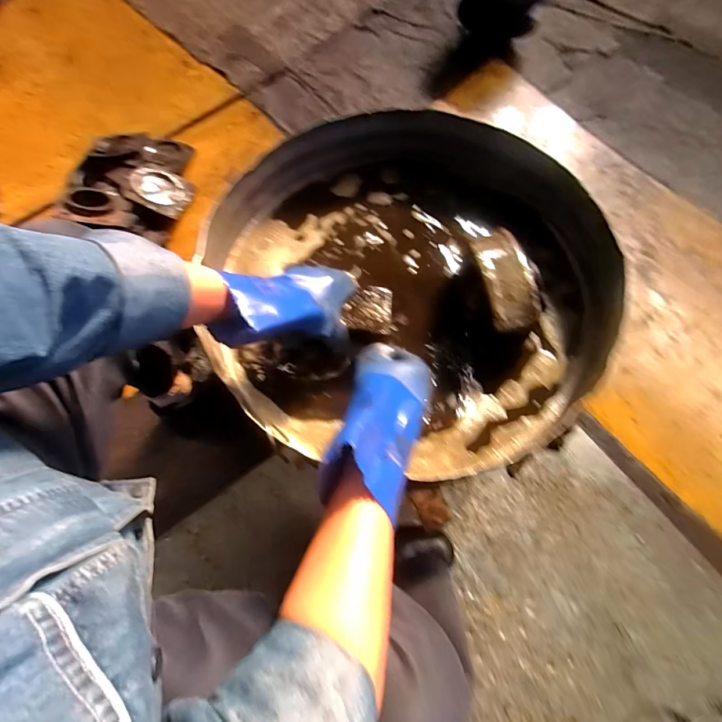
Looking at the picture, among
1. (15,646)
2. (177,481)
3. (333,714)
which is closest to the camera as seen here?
(15,646)

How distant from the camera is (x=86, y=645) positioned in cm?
18.3

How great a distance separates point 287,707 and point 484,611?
24.79 inches

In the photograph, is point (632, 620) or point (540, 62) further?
point (540, 62)

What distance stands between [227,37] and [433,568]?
1.97m

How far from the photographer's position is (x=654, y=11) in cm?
144.7

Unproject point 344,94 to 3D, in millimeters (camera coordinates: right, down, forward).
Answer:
(-58, -934, 1316)

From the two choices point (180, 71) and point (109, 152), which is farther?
point (180, 71)

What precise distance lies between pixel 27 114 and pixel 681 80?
2298 millimetres

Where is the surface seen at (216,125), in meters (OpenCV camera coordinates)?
(-0.475, -0.773, 1.231)

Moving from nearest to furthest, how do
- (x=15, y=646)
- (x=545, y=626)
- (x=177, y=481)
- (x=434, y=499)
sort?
(x=15, y=646), (x=434, y=499), (x=545, y=626), (x=177, y=481)

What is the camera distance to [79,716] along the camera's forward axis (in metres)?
0.16

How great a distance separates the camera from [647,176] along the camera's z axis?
1123mm

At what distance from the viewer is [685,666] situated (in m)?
0.66

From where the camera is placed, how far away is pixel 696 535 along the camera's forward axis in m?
0.73

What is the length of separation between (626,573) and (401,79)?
1518mm

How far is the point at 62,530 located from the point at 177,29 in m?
2.22

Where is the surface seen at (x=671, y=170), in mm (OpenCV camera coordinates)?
(939, -575, 1135)

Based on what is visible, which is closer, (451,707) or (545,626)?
(451,707)

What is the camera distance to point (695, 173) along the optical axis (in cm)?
113.2

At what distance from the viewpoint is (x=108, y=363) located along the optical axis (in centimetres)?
46.7

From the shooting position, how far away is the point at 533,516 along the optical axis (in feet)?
2.43

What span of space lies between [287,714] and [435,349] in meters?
0.45
